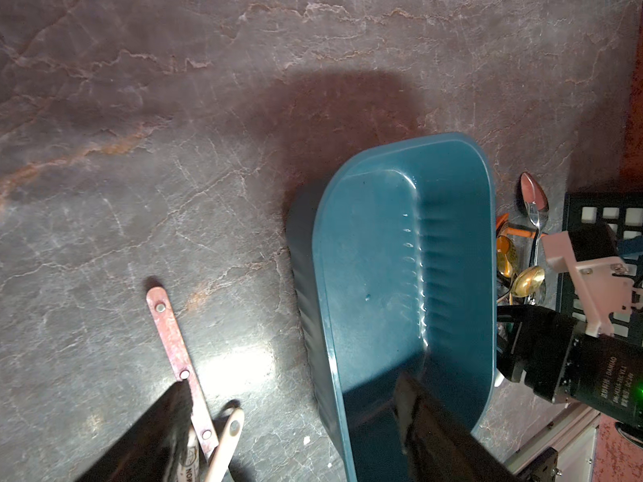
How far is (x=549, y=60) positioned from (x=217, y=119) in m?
0.423

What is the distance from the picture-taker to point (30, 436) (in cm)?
13.9

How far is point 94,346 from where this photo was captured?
5.90 inches

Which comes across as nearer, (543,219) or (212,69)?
(212,69)

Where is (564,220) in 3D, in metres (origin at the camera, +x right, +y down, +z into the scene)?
(0.356, -0.029, 0.441)

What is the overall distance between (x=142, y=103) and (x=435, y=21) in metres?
0.262

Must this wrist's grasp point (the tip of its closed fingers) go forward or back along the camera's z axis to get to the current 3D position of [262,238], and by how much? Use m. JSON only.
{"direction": "forward", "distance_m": 0.102}

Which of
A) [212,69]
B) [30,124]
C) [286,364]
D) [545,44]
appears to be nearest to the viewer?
[30,124]

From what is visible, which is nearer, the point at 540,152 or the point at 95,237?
the point at 95,237

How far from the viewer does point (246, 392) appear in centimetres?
20.6

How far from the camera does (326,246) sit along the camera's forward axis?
0.227 m

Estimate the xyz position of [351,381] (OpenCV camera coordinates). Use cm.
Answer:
(2.6, 12.3, 25.8)

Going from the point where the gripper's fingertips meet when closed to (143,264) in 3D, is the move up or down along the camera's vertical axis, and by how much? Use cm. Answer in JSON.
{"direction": "up", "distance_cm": 3.6}

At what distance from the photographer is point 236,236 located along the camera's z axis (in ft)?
0.613

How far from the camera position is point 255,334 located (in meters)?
0.204

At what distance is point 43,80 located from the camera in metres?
0.124

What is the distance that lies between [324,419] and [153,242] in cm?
18.4

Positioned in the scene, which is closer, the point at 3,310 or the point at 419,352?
the point at 3,310

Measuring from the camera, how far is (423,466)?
82 millimetres

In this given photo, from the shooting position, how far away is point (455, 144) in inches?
7.84

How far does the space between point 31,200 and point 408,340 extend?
312 millimetres

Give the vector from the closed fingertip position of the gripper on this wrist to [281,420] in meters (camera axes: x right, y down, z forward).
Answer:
(-0.025, 0.091, 0.131)

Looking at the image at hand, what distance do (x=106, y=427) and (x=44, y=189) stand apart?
14.0 cm

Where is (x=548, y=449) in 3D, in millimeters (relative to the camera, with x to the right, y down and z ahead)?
(397, 346, 524)

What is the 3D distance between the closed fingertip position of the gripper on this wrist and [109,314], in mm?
132

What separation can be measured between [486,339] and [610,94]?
0.474 m

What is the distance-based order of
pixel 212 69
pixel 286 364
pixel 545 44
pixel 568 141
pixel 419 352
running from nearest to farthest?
pixel 212 69
pixel 286 364
pixel 419 352
pixel 545 44
pixel 568 141
